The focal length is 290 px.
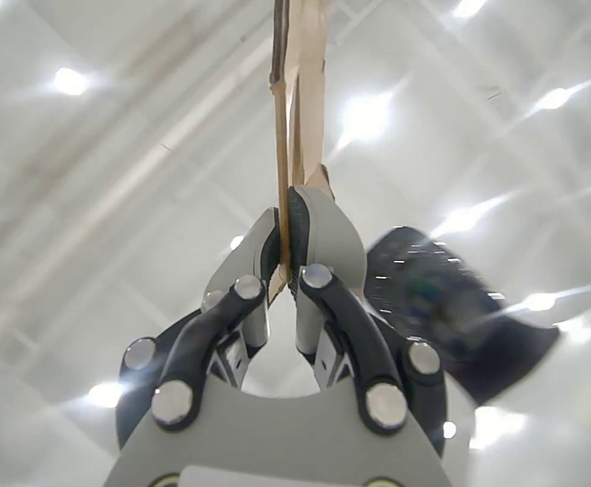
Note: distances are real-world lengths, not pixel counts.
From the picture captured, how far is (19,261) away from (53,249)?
0.535 meters

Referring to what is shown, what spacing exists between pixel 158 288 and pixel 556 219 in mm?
5159

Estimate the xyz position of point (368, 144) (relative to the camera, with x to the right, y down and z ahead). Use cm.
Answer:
(93.5, -122.1, 357.3)

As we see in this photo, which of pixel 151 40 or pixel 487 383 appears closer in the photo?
pixel 487 383

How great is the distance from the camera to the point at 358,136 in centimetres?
355.2

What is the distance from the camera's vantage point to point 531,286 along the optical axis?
393.6cm

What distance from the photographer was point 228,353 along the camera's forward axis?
0.081 m

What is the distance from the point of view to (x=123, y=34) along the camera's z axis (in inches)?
104.50

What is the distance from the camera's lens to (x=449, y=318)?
0.414 m

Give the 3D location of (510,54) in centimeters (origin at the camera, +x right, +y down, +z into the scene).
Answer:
(265.2, -229.4, 338.7)

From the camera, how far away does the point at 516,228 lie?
380.0cm

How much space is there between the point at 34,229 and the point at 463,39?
5.804m

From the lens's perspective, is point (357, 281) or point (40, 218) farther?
point (40, 218)

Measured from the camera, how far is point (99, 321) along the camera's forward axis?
147.05 inches

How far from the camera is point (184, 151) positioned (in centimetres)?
352.7

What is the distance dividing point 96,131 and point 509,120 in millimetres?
5031

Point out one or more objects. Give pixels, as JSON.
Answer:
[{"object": "carton", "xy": [309, 71]}]

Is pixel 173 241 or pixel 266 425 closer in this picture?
pixel 266 425
